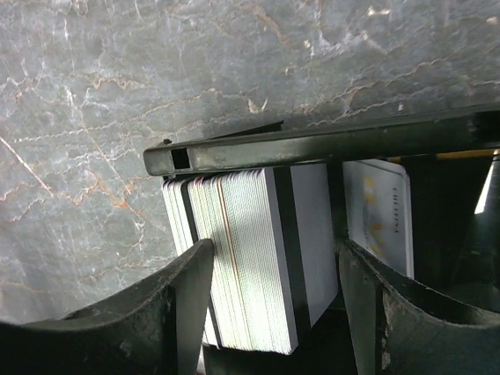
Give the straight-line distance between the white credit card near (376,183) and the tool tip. 5.0 cm.
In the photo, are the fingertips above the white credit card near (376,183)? No.
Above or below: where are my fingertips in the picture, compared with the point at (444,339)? Above.
